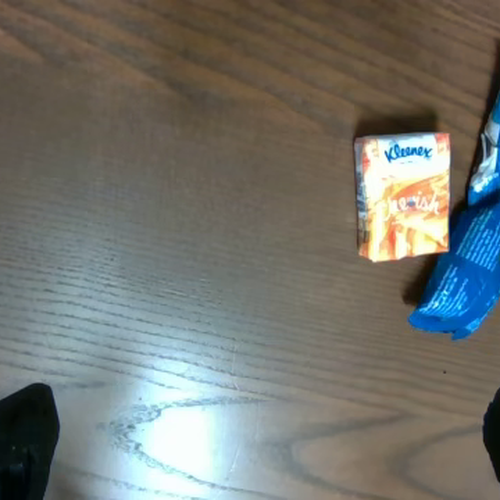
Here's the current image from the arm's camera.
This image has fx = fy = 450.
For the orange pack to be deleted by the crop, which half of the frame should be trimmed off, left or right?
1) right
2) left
1
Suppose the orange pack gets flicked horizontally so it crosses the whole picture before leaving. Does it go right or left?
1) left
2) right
1
